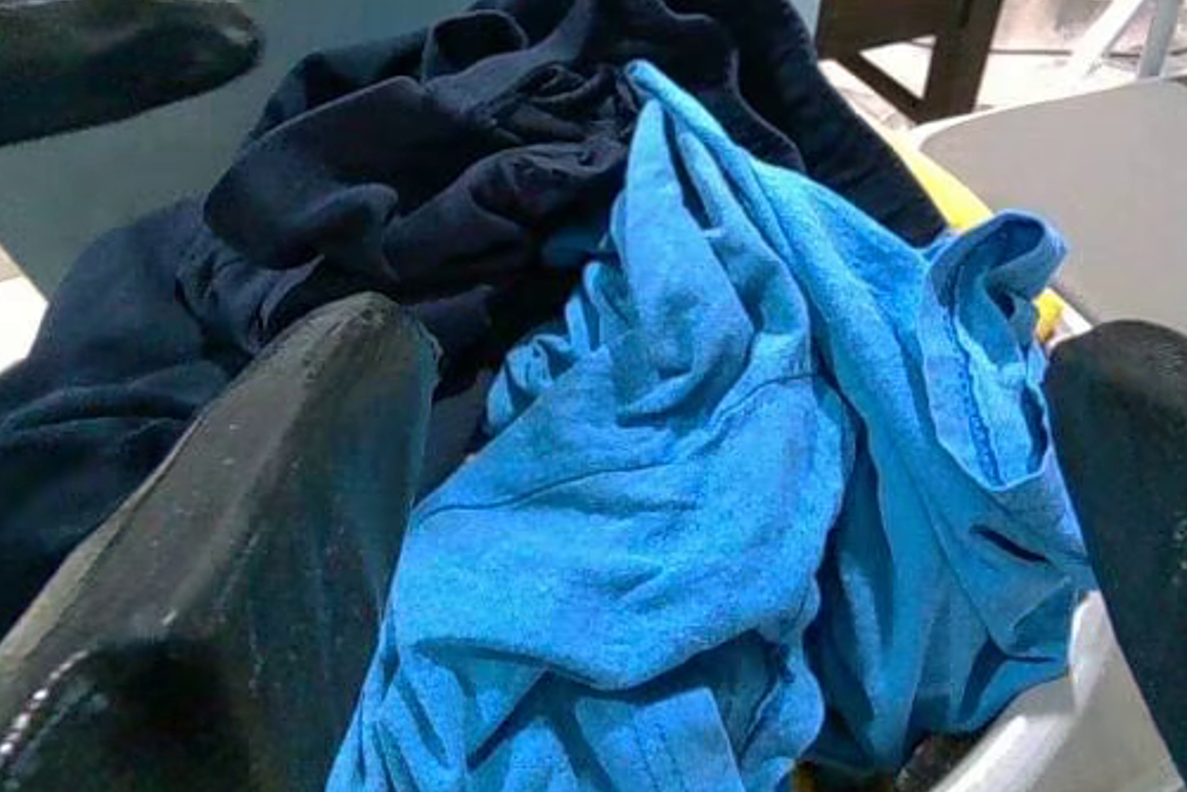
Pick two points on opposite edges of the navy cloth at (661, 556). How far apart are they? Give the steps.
Real size ≈ 14.6 cm
Endpoints: (455, 474), (1009, 696)
Size in pixels = √((1009 − 455)² + (696 − 474)²) = 597 px
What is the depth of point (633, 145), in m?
0.265
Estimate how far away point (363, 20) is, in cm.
39.4
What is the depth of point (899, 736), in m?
0.229
